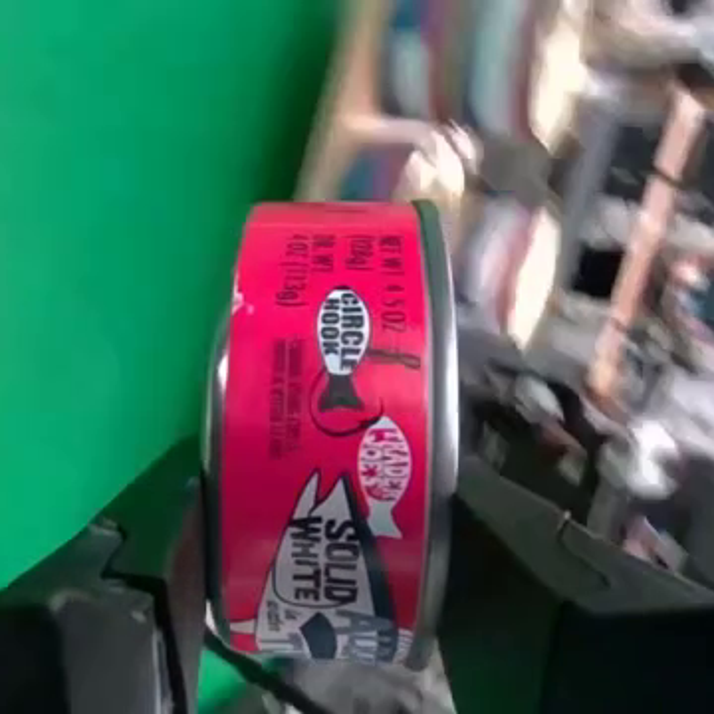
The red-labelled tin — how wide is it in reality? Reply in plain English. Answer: Close to 3.3 centimetres.
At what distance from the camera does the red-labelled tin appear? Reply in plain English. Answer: Somewhere near 8.4 centimetres.
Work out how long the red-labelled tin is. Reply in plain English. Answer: Roughly 6.8 centimetres at its longest.
